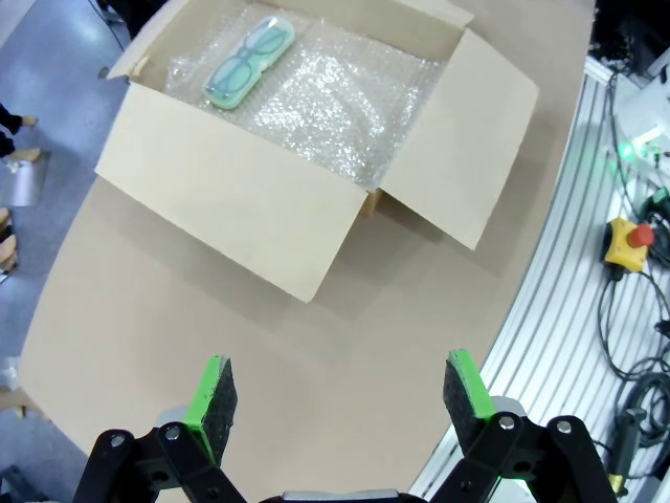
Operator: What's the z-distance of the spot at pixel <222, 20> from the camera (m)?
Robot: Approximately 0.498 m.
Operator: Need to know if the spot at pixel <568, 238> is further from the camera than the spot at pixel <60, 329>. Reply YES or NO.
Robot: YES.
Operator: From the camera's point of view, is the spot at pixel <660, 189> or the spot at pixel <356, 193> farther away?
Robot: The spot at pixel <660, 189>.
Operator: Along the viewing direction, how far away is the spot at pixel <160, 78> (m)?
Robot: Approximately 0.463 m.
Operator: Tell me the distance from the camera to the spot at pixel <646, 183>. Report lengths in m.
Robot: Approximately 0.604 m.
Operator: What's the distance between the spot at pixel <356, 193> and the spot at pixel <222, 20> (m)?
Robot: Approximately 0.390 m.
